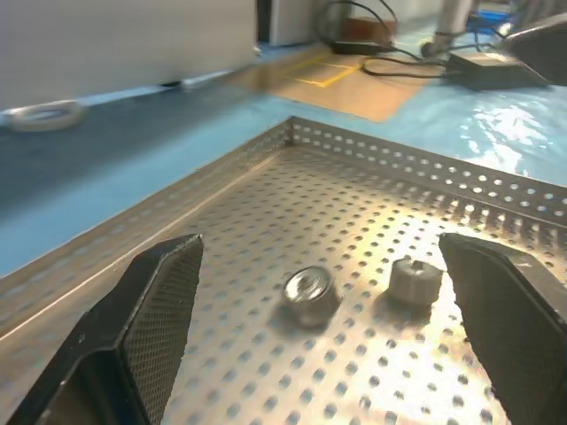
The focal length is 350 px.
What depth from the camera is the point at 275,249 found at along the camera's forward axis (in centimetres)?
31.1

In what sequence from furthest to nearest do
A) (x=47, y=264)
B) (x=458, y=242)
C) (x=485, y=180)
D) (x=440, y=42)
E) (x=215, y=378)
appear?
(x=440, y=42), (x=485, y=180), (x=47, y=264), (x=215, y=378), (x=458, y=242)

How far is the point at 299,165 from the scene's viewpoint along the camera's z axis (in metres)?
0.43

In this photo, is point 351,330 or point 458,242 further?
point 351,330

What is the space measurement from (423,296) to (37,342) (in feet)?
0.90

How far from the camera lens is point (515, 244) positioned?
1.027 feet

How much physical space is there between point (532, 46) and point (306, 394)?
21.4 cm

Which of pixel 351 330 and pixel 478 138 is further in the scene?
pixel 478 138

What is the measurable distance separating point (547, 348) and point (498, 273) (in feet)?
0.06

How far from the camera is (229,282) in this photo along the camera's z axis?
27.9cm

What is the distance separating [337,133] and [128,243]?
10.93 inches

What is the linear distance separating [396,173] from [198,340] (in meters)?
0.29

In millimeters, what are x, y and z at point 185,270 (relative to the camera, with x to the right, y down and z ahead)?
(-25, 14, 90)

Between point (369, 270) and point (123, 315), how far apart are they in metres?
0.25

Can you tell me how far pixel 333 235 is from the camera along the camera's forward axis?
12.80 inches

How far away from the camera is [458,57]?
0.72 metres

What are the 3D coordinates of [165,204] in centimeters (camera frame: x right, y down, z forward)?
(-11.0, -1.0, 33.1)

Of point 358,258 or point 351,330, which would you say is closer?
point 351,330

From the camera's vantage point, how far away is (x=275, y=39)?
0.94 metres

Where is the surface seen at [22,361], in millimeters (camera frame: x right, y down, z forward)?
(-167, 95, 223)

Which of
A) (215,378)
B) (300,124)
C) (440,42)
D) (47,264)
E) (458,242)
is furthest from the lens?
(440,42)

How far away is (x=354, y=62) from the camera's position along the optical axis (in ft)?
2.77

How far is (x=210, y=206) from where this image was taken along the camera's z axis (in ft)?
1.19
